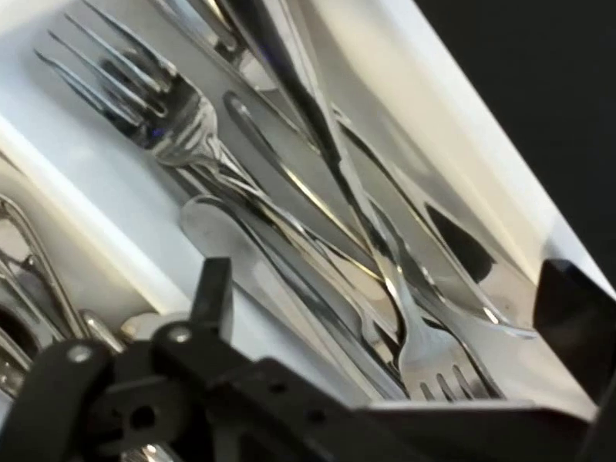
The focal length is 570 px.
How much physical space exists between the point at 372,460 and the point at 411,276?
12.6cm

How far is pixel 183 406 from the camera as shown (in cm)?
11.4

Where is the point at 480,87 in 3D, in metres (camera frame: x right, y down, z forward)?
(0.058, -0.049, 0.195)

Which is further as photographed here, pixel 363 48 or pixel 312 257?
pixel 312 257

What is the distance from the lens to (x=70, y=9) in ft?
0.49

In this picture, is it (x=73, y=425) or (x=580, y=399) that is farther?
(x=580, y=399)

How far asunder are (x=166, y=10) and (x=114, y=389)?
0.11 m

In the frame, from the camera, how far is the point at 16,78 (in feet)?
0.48

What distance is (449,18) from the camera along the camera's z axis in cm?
18.7

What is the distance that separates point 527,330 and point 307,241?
85mm

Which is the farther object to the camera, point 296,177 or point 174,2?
point 296,177

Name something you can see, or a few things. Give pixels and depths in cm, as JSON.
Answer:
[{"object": "fork", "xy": [436, 358], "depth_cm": 20.8}]

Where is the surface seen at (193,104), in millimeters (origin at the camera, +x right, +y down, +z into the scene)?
(-35, -39, 171)

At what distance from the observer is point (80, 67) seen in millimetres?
158

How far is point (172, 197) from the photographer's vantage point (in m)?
0.18

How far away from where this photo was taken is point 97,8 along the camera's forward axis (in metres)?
0.15

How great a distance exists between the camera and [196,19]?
165mm

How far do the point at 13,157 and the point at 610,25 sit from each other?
7.50 inches
